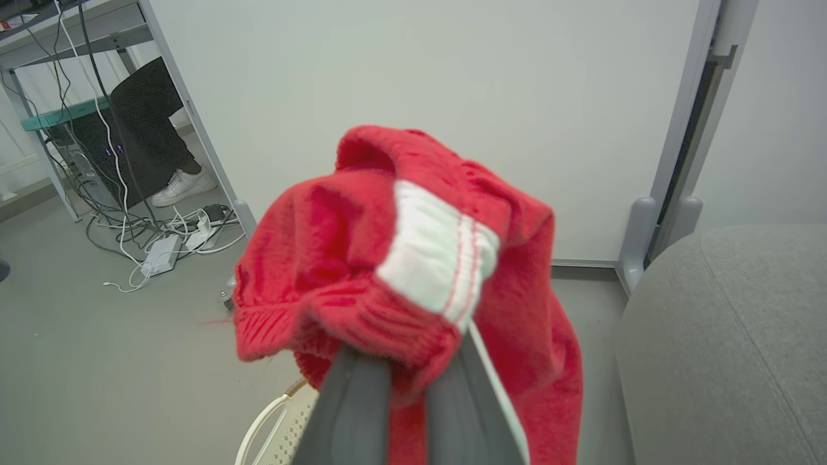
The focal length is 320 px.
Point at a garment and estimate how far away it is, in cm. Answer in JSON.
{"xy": [145, 97], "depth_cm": 125.2}
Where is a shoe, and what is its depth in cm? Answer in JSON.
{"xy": [188, 185], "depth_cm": 154.3}
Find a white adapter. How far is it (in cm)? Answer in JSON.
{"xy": [162, 254], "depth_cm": 107.9}
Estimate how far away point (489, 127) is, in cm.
59.6
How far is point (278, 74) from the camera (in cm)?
62.8
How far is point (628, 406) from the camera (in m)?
0.397
